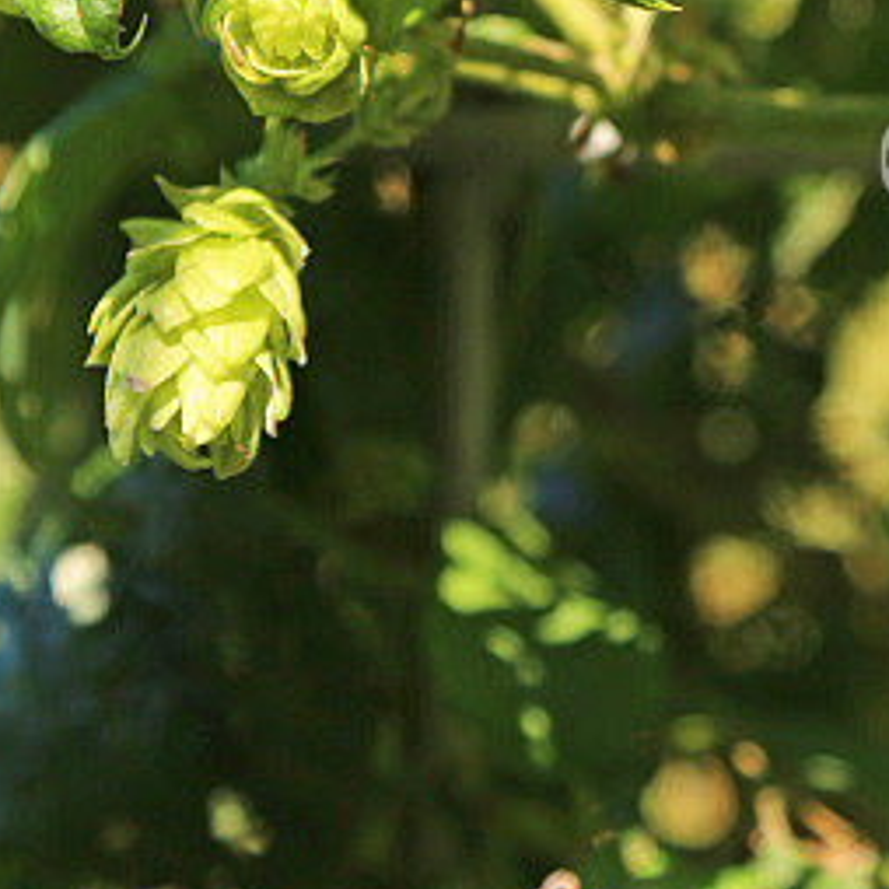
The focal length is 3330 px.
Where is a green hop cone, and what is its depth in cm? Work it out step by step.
Location: (201, 330)
Edge pixels: (176, 460), (232, 187)
Apparent size = sqrt((232 - 176)**2 + (460 - 187)**2) = 279 px
True size ~ 3.4 cm
Depth = focal length * true size / apparent size = 3330 * 3.4 / 279 = 40.6 cm
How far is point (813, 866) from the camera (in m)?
0.50
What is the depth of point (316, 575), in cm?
51.8
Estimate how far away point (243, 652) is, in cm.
50.5
